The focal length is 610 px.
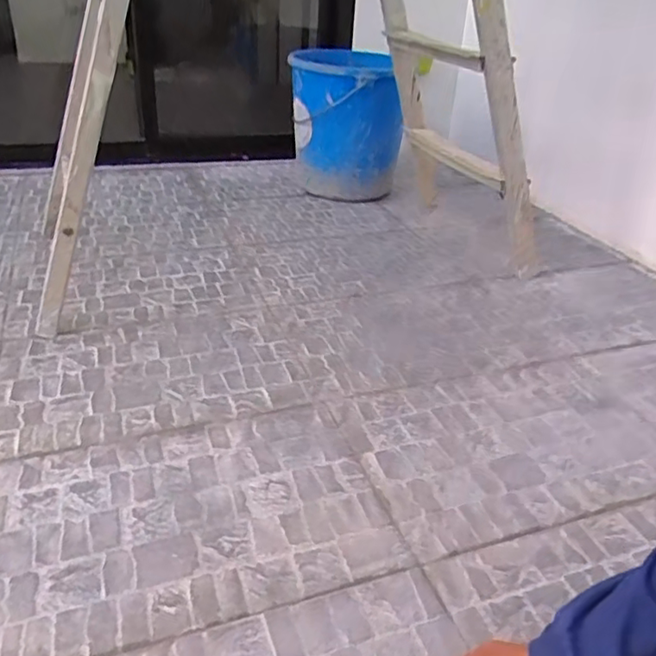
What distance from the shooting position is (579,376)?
100.9 centimetres

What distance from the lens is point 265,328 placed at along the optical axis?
1.07 metres

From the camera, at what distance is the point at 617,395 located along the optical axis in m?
0.97

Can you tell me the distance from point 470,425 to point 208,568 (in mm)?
423

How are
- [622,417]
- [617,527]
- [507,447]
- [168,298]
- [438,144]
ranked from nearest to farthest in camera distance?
[617,527] < [507,447] < [622,417] < [168,298] < [438,144]

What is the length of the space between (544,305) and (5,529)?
100.3cm

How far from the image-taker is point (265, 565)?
25.74 inches

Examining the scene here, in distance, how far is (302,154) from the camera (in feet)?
5.19

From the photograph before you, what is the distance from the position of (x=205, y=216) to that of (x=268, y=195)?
23.3 centimetres

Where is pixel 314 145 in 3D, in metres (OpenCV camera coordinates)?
(-0.034, -0.467, 1.562)

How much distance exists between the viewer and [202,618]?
1.949ft

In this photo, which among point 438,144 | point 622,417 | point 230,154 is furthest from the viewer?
point 230,154

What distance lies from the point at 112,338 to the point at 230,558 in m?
0.48

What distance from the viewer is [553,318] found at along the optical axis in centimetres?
117.9

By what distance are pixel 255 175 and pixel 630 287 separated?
106.0 centimetres

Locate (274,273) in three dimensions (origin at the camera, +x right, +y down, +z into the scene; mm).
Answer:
(-112, -114, 1266)

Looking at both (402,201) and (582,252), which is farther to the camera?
(402,201)

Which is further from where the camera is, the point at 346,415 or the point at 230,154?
the point at 230,154

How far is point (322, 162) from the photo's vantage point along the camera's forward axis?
1.58 meters

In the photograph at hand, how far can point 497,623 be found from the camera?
24.04 inches

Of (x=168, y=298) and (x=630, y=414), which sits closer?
(x=630, y=414)

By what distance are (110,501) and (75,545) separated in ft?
0.21

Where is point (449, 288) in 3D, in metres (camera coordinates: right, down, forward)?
(0.248, -0.080, 1.250)
